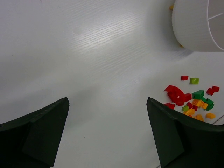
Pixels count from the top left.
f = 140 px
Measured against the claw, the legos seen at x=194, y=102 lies right.
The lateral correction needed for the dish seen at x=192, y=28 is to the right.
